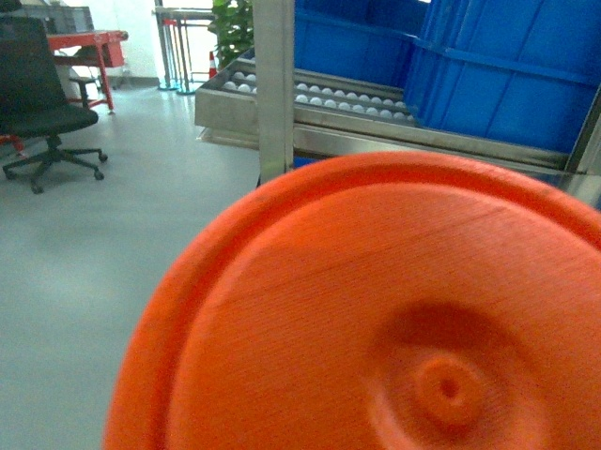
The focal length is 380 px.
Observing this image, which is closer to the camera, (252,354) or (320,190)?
(252,354)

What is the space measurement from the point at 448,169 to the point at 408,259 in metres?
0.028

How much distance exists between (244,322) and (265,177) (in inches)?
26.88

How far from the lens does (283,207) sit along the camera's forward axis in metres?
0.091

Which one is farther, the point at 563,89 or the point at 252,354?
the point at 563,89

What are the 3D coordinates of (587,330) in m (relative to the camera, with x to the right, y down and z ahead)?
(0.057, 0.020, 0.076)

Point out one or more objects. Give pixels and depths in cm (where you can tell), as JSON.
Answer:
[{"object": "red desk", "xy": [83, 40]}, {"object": "chair", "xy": [42, 104]}, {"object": "big round orange disc", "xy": [376, 320], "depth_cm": 7.8}]

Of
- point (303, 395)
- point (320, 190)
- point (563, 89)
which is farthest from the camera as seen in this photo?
point (563, 89)

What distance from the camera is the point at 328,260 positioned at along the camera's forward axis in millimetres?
83

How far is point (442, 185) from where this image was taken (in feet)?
0.309

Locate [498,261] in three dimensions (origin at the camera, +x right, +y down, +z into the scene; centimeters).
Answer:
(4.2, 0.6, 8.4)

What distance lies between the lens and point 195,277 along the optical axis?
0.266ft

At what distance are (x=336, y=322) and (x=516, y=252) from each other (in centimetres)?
4.4

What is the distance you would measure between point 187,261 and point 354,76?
1238 millimetres

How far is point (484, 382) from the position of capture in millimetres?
75

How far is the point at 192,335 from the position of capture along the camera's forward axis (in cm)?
7.6

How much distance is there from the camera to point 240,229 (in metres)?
0.087

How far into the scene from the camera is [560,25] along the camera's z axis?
0.701 meters
